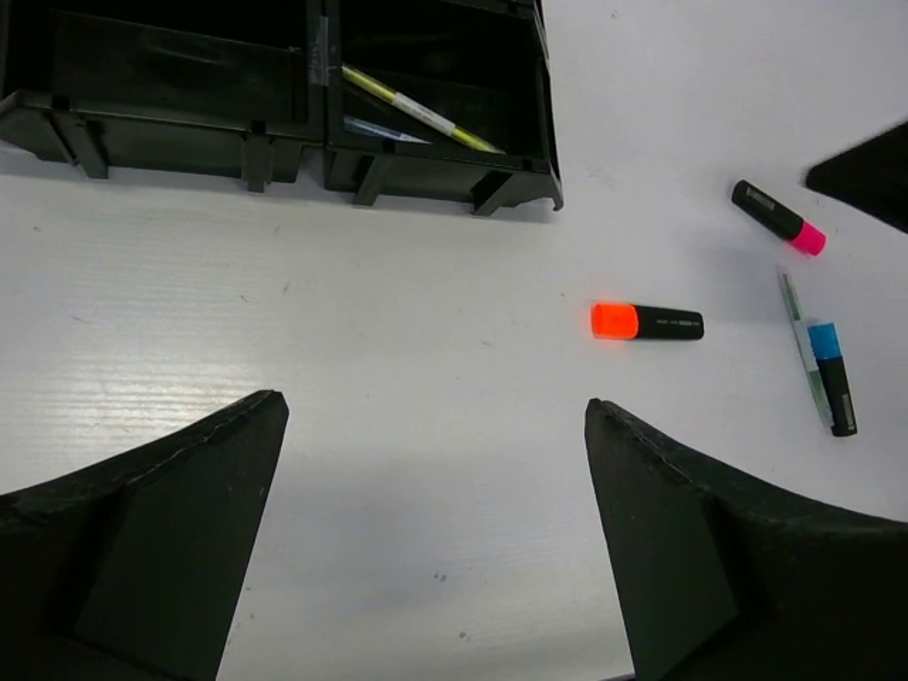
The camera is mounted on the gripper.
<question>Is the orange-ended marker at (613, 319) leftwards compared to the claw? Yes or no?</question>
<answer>No.</answer>
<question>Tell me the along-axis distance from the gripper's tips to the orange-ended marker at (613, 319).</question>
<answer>~205 mm.</answer>
